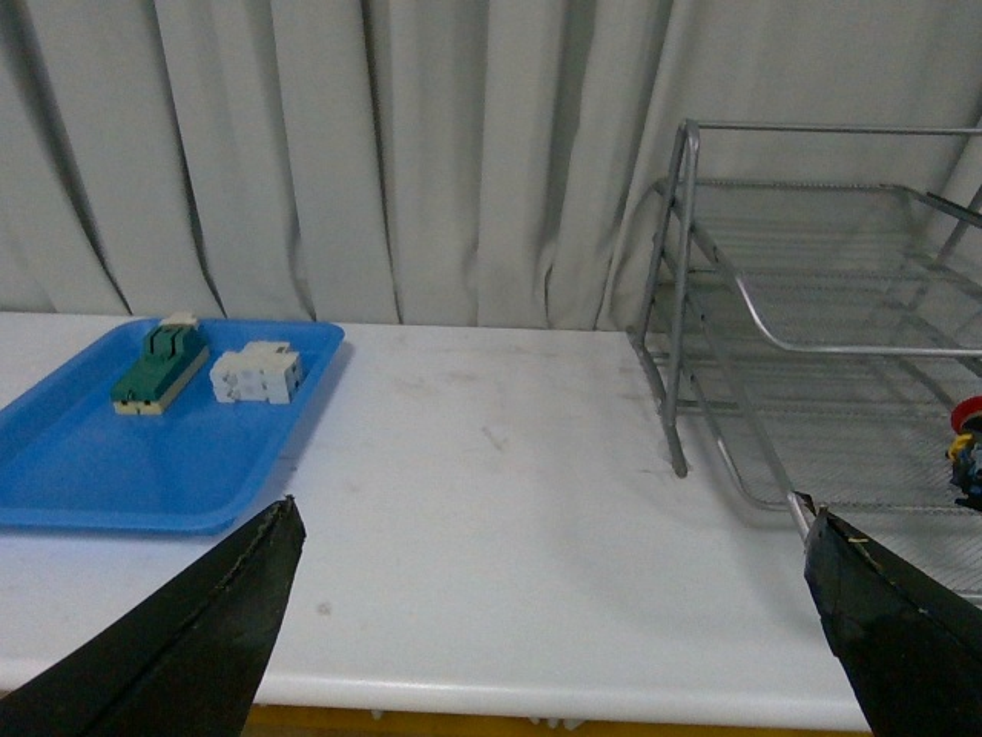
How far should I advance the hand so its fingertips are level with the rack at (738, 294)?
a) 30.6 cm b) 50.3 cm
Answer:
a
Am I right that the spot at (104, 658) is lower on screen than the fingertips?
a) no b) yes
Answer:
b
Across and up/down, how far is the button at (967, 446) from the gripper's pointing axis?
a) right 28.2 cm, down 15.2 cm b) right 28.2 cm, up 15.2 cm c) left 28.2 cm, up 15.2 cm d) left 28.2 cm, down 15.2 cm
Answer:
a
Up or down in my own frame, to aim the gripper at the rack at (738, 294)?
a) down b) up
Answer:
a
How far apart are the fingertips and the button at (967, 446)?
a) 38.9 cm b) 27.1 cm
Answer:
a
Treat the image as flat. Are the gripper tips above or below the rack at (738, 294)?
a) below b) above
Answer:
a
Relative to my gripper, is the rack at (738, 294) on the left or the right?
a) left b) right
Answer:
b
